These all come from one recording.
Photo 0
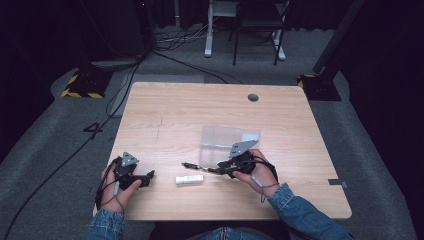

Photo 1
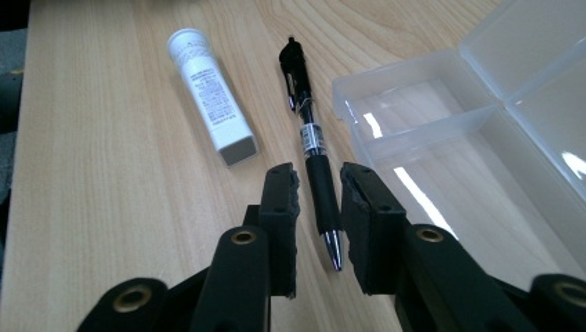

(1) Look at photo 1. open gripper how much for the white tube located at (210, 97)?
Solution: 2 cm or so.
